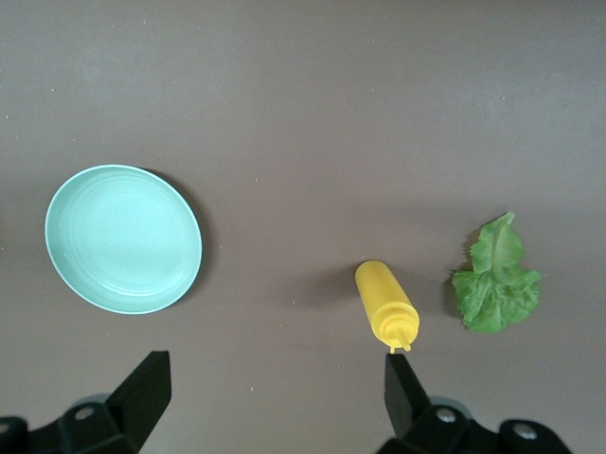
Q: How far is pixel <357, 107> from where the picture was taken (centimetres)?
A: 44.1 cm from the camera.
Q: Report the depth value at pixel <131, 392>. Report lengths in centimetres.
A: I'd say 11.7 cm.
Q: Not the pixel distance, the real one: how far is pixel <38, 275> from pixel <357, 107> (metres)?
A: Best guess: 0.484 m.
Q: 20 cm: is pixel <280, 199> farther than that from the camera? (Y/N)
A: Y
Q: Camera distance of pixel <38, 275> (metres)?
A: The camera is 0.501 m from pixel <38, 275>.
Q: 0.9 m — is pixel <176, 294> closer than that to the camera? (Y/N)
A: Y
